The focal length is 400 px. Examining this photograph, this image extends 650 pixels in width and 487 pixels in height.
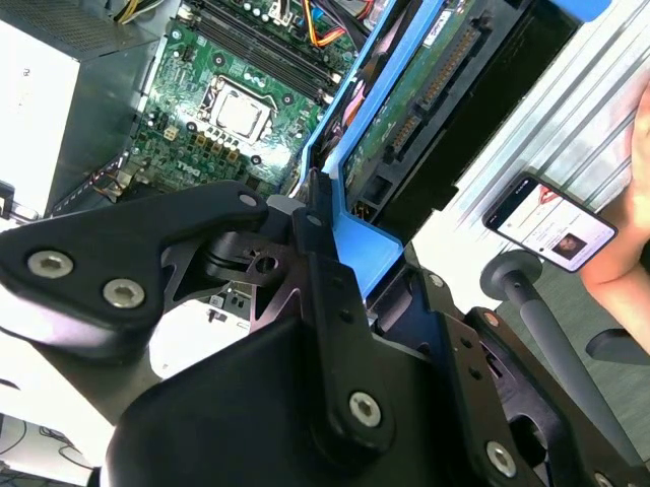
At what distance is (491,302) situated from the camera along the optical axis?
569mm

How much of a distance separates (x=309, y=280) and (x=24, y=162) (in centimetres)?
30.8

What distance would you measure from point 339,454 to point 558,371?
0.503 m

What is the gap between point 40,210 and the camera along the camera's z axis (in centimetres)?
31.5

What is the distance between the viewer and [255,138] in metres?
0.423

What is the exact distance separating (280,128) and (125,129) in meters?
0.164

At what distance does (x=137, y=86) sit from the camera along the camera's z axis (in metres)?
0.391

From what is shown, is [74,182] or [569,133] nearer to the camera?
[74,182]

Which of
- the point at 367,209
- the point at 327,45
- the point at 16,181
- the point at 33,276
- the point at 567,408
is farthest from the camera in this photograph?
the point at 327,45

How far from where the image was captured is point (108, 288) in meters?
0.065

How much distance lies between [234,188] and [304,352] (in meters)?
0.052

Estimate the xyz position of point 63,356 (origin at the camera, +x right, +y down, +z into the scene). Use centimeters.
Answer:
(-4.1, 1.8, 6.3)

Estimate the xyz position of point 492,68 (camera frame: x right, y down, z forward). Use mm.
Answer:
(45, -46, 106)

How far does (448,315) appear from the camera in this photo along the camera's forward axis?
0.364ft

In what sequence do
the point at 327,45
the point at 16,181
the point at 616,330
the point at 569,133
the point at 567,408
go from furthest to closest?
the point at 616,330 > the point at 569,133 > the point at 327,45 > the point at 16,181 > the point at 567,408

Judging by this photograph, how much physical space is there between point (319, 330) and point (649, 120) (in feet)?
1.599

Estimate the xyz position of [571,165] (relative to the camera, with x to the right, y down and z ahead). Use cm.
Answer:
(28.6, -8.7, 46.0)

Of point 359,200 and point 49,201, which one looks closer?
point 359,200

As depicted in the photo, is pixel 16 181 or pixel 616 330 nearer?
pixel 16 181

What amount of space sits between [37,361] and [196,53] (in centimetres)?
38.7

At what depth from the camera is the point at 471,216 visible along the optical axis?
49.6 centimetres

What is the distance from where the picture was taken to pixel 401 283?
0.128 meters

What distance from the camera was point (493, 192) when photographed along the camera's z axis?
1.569 ft
